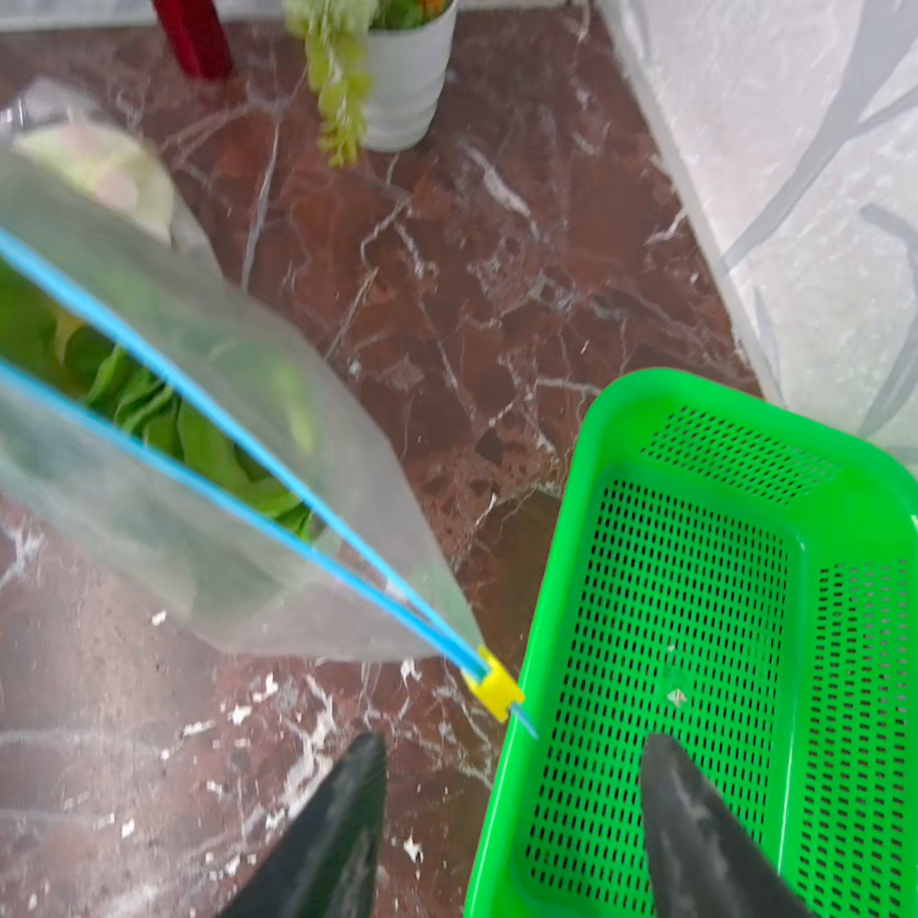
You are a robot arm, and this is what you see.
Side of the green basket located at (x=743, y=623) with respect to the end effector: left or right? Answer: Right.
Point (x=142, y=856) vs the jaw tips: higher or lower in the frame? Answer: Lower.
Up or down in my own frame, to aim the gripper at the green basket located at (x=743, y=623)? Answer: Down.
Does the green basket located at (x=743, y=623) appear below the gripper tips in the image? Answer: No.
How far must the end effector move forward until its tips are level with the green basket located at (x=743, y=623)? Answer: 26 cm.
